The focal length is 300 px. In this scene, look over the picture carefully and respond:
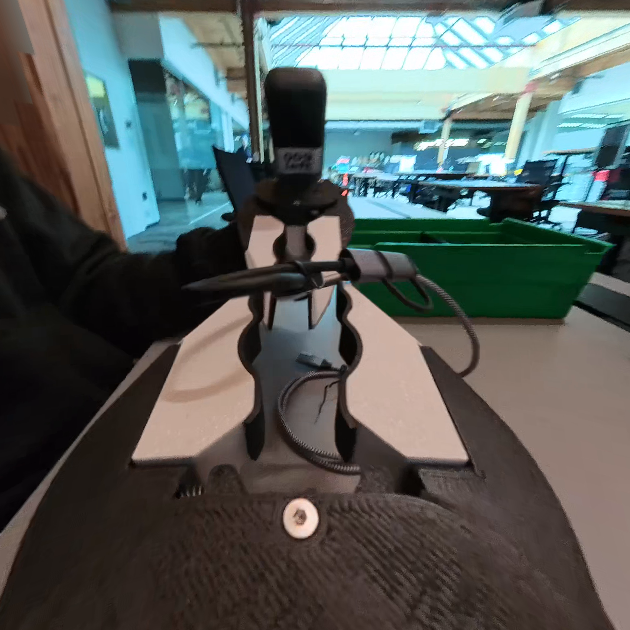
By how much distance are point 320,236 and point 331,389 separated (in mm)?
139

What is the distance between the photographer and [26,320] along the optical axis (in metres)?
0.249

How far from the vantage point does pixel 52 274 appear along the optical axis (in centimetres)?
30.6

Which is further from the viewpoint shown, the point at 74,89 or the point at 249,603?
the point at 74,89

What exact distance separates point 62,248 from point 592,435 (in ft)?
1.698

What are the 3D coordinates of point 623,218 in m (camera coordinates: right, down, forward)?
(1.687, -0.536, 1.713)

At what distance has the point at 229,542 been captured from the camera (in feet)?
0.154

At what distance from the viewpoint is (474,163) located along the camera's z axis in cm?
481.0

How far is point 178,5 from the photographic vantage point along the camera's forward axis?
12.463 feet

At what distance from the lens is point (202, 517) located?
50 mm

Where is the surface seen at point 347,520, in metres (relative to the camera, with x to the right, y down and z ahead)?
(0.005, 0.034, 0.050)

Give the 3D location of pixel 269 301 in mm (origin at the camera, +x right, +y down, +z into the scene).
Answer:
(-30, -10, 193)

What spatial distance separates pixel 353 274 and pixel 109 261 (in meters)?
0.331

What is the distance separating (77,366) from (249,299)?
256 mm

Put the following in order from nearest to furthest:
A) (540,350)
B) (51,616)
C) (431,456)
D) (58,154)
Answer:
(51,616) → (431,456) → (540,350) → (58,154)

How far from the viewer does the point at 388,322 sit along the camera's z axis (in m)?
0.104

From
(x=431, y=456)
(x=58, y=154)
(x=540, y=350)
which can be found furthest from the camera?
(x=58, y=154)

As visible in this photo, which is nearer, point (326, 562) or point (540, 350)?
point (326, 562)

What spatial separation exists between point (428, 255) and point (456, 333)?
0.335 ft

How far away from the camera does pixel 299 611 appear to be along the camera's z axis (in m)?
0.041

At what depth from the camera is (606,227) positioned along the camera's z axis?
1725 millimetres

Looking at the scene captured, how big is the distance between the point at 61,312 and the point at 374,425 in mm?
368
